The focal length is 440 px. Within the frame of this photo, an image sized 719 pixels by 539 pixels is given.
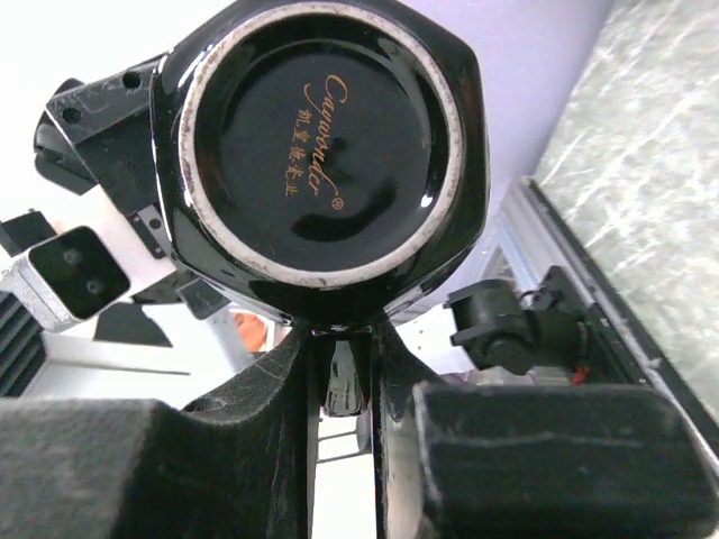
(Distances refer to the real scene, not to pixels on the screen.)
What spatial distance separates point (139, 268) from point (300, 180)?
19.0 cm

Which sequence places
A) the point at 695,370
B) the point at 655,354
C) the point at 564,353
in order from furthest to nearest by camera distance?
the point at 564,353 > the point at 655,354 > the point at 695,370

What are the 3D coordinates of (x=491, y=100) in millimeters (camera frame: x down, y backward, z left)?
(-230, -608, -171)

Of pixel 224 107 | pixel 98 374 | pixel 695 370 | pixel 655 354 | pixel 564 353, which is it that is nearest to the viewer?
pixel 224 107

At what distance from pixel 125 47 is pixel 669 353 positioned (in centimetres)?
68.3

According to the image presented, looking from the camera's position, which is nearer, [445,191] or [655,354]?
[445,191]

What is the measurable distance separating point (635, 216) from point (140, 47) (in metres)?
0.603

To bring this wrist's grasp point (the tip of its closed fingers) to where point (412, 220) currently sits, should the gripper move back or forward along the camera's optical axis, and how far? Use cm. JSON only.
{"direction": "back", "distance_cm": 5.3}

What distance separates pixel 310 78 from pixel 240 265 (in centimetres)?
4.1

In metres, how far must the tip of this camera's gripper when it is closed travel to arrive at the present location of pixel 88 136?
0.163

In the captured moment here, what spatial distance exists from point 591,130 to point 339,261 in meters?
0.531

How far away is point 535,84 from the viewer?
59.7 cm

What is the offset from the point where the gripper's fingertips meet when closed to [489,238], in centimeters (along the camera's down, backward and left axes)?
(-6.4, -60.0, -20.9)

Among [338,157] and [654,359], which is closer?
[338,157]

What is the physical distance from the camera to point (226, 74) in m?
0.087

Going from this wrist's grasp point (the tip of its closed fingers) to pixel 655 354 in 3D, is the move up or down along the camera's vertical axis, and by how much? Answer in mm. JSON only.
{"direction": "down", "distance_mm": 63}

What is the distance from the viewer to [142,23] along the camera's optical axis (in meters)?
0.528

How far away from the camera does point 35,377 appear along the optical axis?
2593mm

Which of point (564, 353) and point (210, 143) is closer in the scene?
point (210, 143)

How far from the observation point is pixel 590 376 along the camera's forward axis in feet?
1.505

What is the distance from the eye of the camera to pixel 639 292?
42.2 centimetres

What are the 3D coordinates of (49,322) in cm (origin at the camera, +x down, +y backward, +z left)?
(2.8, -21.4, 15.6)

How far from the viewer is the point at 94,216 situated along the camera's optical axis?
0.231 metres

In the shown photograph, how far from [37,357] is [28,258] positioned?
10.231 feet

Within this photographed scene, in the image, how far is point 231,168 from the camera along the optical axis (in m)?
0.090

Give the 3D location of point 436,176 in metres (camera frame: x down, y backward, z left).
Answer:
(-0.019, -0.095, -0.015)

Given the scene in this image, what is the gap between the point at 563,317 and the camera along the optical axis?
0.477 m
